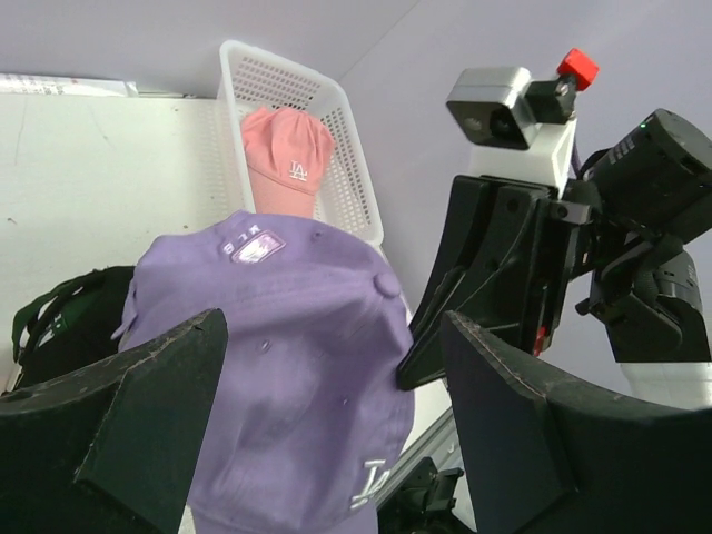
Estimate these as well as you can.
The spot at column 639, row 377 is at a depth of 12.9 in.
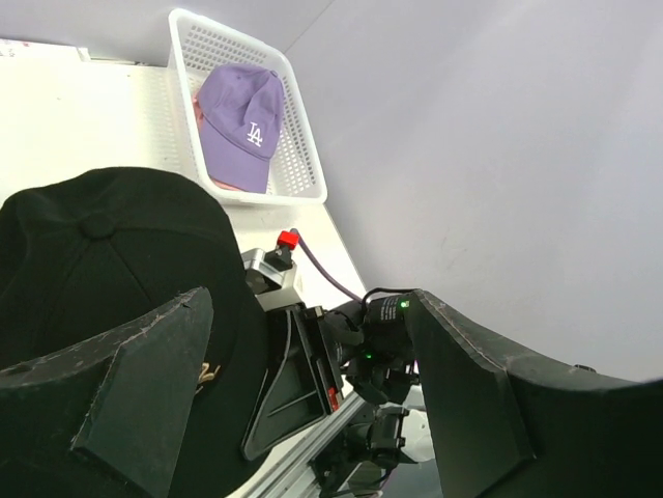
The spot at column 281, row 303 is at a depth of 14.6 in.
